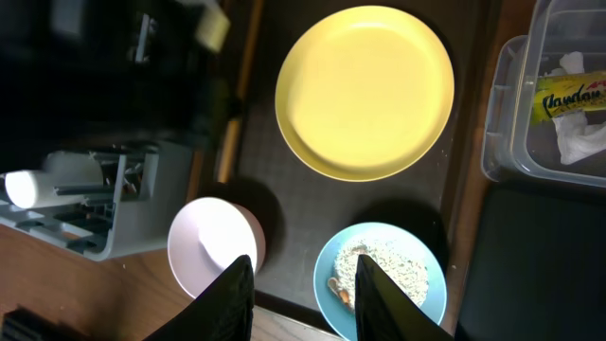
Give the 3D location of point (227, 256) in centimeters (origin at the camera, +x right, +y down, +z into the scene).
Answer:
(-9.1, 10.9, 38.6)

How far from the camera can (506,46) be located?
28.0 centimetres

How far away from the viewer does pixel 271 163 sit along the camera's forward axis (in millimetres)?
372

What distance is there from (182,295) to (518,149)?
1.359 ft

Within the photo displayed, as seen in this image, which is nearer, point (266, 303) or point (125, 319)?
point (266, 303)

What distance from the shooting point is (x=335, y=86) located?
1.139ft

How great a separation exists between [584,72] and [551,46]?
3.4cm

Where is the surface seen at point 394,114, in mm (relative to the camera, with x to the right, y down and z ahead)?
(100, -58, 325)

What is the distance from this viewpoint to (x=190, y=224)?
376 millimetres

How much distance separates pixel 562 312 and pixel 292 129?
0.310 meters

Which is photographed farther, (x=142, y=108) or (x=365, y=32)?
(x=365, y=32)

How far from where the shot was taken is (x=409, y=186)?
317 mm

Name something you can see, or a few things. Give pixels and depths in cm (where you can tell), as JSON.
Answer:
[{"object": "white bowl", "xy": [217, 243], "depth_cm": 39.0}, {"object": "rice scraps", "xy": [388, 270]}, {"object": "wrapper", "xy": [573, 95], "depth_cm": 24.4}, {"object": "clear box", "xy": [501, 123]}]

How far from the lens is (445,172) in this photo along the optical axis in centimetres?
30.6

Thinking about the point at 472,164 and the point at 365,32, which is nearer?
the point at 472,164

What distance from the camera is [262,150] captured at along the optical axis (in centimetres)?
37.6

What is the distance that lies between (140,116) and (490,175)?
0.306 metres

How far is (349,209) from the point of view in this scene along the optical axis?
1.106 ft
